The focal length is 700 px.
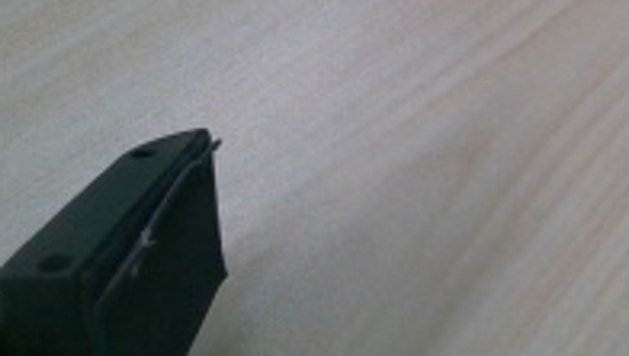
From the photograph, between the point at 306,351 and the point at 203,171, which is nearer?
the point at 203,171

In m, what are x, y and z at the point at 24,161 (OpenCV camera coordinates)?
(-0.051, -0.003, 0.130)

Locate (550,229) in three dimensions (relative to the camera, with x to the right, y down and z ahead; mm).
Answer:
(48, 10, 137)

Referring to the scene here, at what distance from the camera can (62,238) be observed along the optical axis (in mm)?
73

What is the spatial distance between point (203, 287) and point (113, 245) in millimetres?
24

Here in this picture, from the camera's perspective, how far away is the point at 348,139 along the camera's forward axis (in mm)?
139

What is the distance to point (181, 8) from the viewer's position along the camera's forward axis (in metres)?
0.14

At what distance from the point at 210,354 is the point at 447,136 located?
0.06 metres

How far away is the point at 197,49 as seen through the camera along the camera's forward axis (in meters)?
0.14

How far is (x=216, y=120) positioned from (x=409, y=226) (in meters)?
0.04

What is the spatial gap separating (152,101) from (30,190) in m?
0.03

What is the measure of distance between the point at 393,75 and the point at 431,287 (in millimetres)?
45

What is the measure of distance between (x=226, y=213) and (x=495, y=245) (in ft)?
0.17

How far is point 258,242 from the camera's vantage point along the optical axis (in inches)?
5.13

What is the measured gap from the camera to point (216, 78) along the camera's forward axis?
0.459ft

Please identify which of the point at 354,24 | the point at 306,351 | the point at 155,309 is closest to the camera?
the point at 155,309

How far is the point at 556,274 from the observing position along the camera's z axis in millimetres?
135

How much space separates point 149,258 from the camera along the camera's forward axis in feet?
0.26

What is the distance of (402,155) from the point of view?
0.14 meters

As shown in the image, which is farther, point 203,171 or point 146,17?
point 146,17

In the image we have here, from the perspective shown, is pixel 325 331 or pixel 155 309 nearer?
pixel 155 309

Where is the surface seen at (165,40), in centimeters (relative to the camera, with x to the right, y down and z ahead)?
(-2.9, -2.8, 14.1)

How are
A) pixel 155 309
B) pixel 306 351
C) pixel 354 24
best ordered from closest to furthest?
pixel 155 309 → pixel 306 351 → pixel 354 24
